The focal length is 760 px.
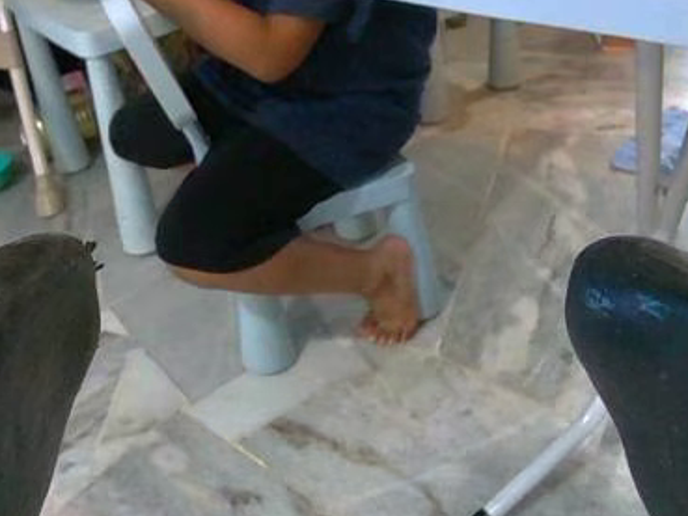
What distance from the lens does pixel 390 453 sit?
3.492 feet

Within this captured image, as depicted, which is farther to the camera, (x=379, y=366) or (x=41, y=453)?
(x=379, y=366)

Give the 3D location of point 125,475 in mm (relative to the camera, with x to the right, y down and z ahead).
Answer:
(-307, 307, 1064)

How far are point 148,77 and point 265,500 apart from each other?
0.566m

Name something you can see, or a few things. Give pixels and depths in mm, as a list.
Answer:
- pale stool [366,198]: 1066 mm

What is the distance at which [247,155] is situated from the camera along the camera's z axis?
3.184 feet

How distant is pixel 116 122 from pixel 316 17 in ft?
1.492

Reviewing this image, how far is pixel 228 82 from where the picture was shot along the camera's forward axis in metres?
1.064

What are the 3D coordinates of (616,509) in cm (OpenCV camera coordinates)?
(33.6, 31.2, 98.0)

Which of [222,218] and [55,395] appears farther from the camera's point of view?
[222,218]

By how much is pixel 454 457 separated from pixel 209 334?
45.5 centimetres

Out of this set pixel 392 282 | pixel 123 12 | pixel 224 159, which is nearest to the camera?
pixel 123 12

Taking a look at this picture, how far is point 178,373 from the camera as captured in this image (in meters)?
1.209

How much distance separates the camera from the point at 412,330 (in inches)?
48.38

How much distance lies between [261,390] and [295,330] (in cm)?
13.0

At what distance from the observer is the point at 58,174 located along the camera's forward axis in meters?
1.685

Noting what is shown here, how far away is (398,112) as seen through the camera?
40.53 inches

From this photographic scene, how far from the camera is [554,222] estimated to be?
143.4 centimetres
